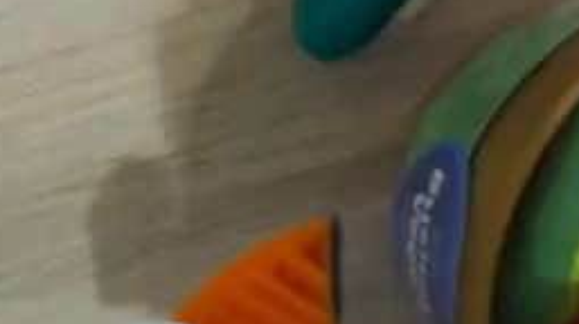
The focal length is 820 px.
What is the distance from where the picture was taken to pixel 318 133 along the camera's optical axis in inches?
9.97

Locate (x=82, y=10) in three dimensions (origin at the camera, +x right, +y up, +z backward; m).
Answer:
(-0.057, 0.041, -0.233)

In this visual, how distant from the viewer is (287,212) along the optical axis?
256 millimetres

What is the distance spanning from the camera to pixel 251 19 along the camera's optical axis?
0.796ft

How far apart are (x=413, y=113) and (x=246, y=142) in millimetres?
53

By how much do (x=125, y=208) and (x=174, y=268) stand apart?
2.4 cm

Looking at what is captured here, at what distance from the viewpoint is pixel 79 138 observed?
0.784 feet

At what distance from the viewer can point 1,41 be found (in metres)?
0.23

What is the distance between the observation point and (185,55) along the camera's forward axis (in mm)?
241

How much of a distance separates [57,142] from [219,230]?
0.05m

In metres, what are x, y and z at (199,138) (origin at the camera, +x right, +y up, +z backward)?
(-0.027, 0.007, -0.246)

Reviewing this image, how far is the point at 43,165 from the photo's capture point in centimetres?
23.8

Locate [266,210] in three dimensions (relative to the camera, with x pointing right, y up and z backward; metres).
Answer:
(-0.007, -0.015, -0.254)

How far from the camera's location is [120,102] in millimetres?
239

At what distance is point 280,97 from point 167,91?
0.03 meters

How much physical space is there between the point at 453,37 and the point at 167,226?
0.10 meters

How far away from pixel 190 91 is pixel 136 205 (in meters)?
0.04

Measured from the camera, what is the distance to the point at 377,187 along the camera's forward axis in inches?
10.25
